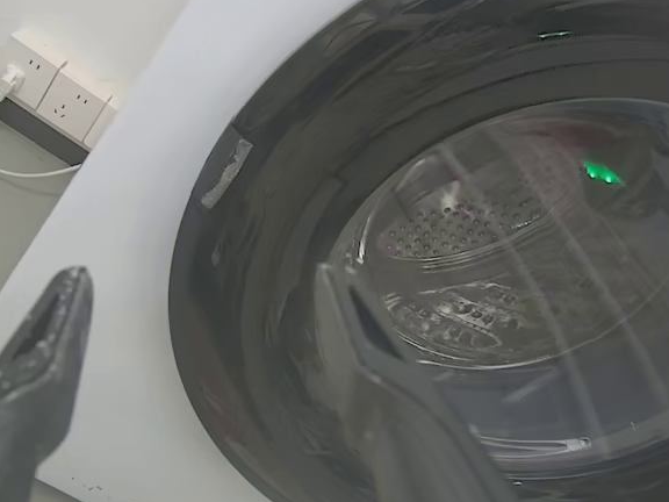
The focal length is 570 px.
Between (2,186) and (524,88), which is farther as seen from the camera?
(2,186)

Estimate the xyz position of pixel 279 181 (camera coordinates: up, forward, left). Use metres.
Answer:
(0.040, 0.330, 0.032)

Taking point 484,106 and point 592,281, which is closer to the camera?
point 484,106

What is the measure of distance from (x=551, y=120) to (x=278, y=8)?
0.594 ft

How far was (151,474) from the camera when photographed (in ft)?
1.722

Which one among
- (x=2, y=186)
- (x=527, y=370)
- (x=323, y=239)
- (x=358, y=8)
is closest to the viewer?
(x=358, y=8)

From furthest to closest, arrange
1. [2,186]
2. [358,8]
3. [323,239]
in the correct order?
[2,186]
[323,239]
[358,8]

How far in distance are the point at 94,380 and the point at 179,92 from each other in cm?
26.5

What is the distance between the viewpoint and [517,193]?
0.415 meters

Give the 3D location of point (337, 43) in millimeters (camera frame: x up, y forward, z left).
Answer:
(103, 286, -1)

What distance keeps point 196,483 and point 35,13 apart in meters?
0.789

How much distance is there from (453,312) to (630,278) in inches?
4.84

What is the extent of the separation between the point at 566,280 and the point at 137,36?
755 mm

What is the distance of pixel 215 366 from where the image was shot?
1.304 feet

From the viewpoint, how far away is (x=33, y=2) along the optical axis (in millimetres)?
855

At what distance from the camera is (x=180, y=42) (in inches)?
12.03

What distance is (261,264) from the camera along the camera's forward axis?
36.2cm

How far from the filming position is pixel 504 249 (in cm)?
44.3

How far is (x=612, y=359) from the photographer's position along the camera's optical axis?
18.93 inches

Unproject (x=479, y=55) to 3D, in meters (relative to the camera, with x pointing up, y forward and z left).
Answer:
(0.099, 0.305, -0.071)

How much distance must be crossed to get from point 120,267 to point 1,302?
4.40 inches

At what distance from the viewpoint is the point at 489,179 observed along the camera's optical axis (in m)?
0.406

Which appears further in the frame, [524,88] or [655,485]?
[655,485]
